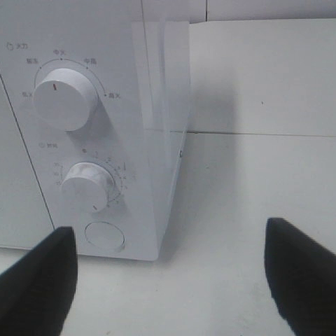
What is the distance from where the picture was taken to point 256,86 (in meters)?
0.63

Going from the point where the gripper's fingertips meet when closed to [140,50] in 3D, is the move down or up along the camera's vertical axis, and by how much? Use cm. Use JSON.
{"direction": "up", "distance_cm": 10.2}

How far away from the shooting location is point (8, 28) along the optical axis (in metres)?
0.21

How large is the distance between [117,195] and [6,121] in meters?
0.10

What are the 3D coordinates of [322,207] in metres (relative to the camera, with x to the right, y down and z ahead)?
(0.169, 0.043, 0.389)

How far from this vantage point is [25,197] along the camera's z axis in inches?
11.55

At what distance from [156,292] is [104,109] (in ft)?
0.55

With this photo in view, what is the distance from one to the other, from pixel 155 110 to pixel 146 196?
0.225 ft

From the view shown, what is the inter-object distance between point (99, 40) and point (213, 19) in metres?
0.84

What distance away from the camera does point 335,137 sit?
1.637ft

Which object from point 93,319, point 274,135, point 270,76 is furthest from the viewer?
point 270,76

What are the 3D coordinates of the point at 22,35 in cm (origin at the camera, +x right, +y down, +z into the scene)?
(-8.7, -8.0, 20.9)

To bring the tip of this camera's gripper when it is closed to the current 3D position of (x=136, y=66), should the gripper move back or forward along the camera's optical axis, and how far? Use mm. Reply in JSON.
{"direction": "forward", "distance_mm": 93}

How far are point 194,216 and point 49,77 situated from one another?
0.22 meters

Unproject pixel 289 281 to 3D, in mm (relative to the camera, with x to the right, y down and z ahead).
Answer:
(35, 32, 102)

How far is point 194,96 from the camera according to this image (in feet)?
1.96

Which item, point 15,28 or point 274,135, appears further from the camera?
point 274,135

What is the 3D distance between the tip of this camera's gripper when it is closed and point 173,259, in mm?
223

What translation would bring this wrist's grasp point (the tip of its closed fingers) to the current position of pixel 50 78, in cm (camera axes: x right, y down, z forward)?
(-7.0, -8.1, 8.9)

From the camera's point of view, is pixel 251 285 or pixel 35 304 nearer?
pixel 35 304

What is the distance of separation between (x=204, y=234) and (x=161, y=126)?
0.13 meters

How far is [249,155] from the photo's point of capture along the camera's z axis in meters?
0.47

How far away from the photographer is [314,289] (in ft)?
0.29

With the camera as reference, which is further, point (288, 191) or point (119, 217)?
point (288, 191)

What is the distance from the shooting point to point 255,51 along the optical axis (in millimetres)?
774

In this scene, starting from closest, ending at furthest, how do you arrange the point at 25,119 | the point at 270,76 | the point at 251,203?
the point at 25,119
the point at 251,203
the point at 270,76

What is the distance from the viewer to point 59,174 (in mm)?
270
